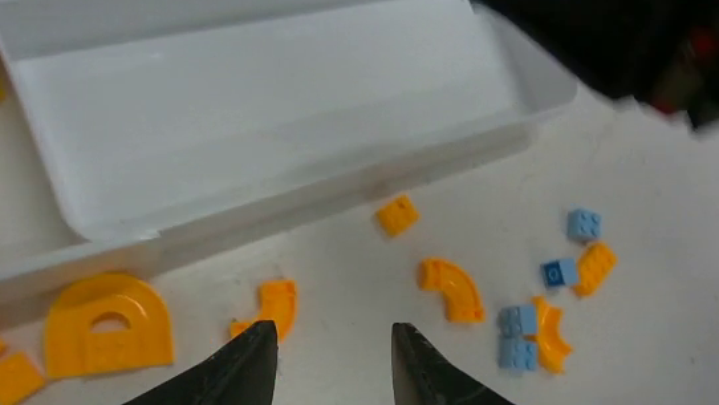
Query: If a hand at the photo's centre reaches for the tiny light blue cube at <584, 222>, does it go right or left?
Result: right
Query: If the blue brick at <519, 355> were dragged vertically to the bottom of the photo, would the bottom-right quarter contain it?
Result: yes
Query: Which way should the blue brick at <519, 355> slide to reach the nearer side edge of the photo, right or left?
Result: right
